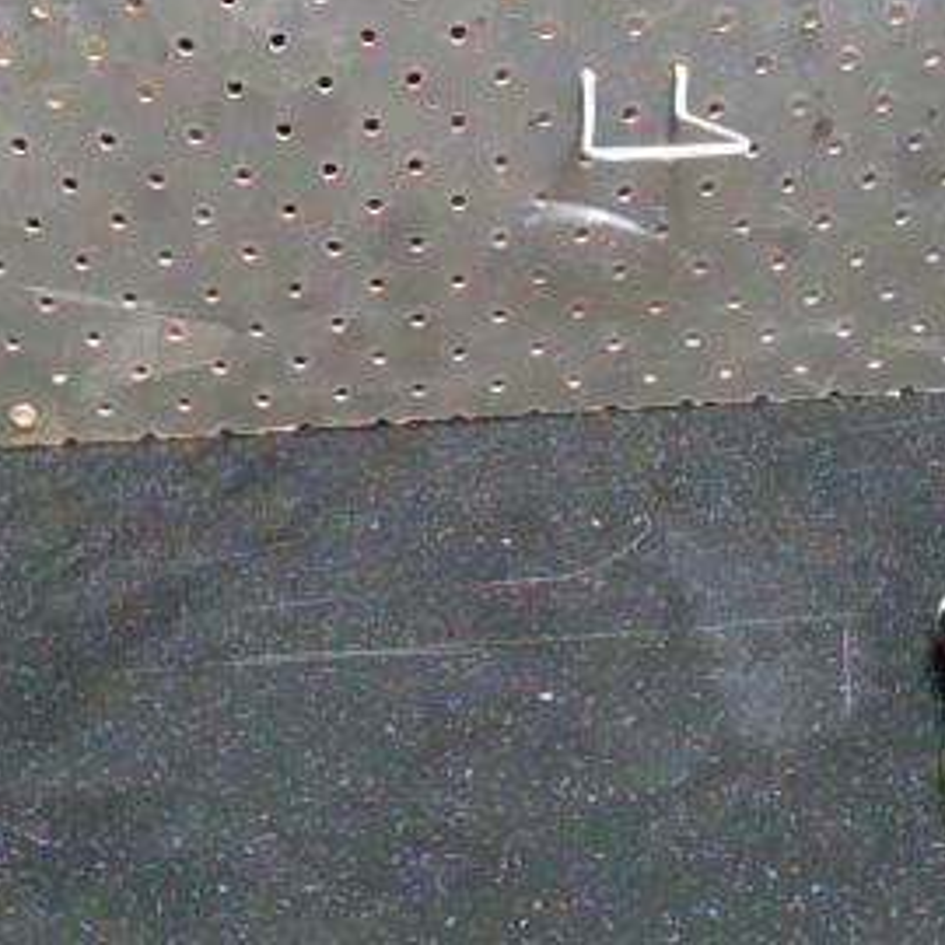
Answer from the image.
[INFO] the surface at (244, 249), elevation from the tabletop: 0.066 meters
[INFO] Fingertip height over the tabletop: 0.152 meters
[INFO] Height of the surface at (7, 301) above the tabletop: 0.053 meters
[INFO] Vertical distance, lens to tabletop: 0.233 meters
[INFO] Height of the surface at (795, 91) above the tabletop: 0.108 meters
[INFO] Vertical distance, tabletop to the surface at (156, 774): 0.000 meters
